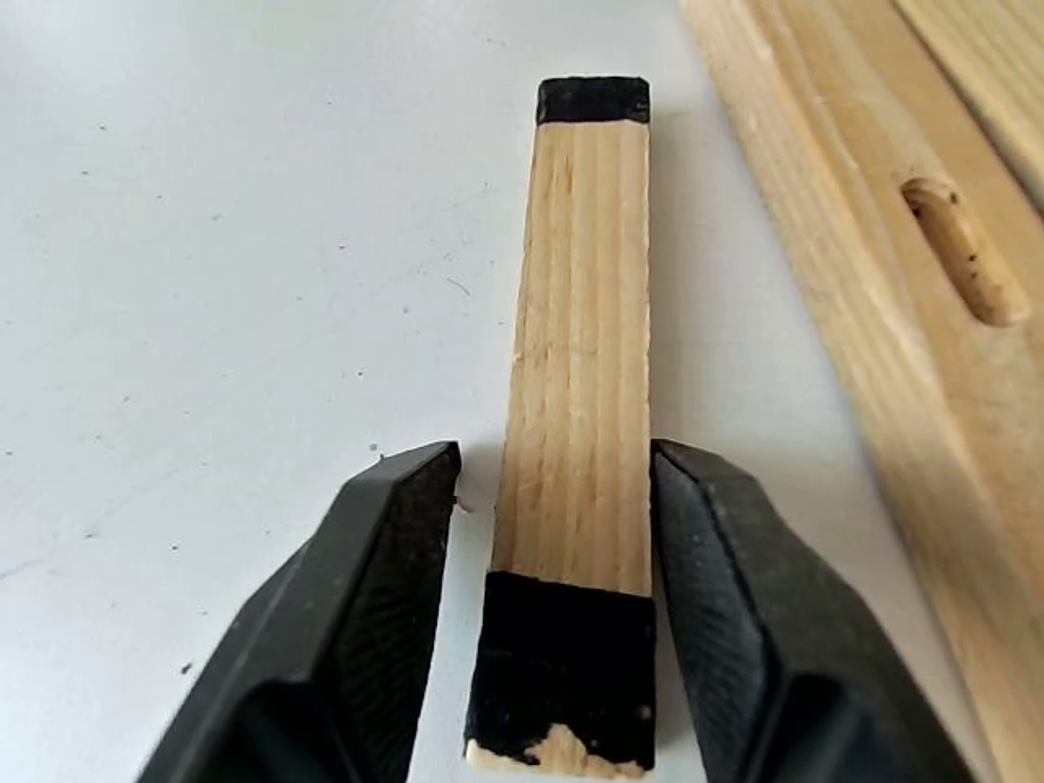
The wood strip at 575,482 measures 1.1 inches across.
